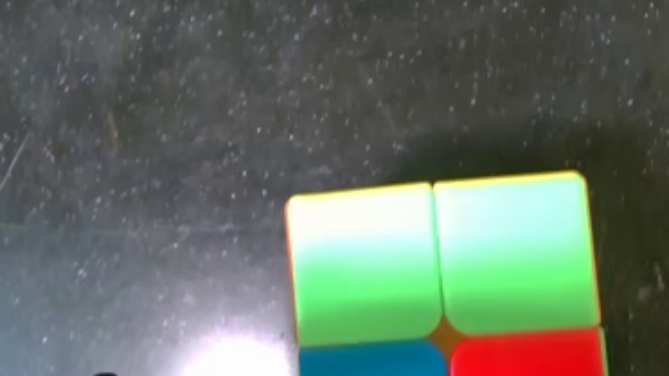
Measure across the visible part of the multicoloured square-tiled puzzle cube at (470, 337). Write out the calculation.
True size ~ 4.9 cm
Endpoints: (300, 351), (600, 328)
Size in the image = sqrt((600 - 300)**2 + (351 - 328)**2) = 301 px
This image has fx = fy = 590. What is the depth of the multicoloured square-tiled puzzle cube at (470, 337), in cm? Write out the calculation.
Distance = focal length * true size / size in the image = 590 * 4.9 / 301 = 9.6 cm
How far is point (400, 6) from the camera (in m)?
0.151
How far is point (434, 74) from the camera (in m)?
0.150
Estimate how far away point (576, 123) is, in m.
0.146
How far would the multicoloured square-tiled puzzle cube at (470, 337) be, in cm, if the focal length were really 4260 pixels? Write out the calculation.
Distance = focal length * true size / size in the image = 4260 * 4.9 / 301 = 69.3 cm
